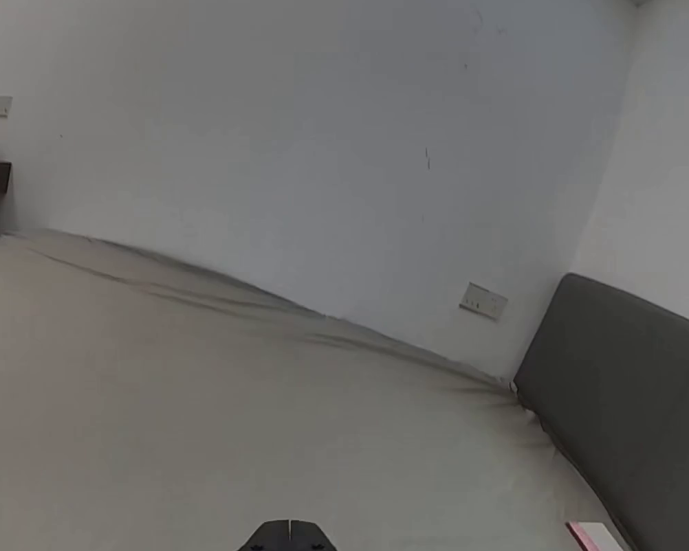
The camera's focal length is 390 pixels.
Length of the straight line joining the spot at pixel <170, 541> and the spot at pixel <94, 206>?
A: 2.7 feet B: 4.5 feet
B: 4.5 feet
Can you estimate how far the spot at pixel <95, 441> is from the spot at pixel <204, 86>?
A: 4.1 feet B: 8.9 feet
A: 4.1 feet
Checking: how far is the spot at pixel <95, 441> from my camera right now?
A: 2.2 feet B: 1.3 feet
B: 1.3 feet
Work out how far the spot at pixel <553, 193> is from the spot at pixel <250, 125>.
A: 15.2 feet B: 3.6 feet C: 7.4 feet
B: 3.6 feet
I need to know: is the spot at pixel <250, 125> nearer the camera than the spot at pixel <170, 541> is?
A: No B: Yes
A: No
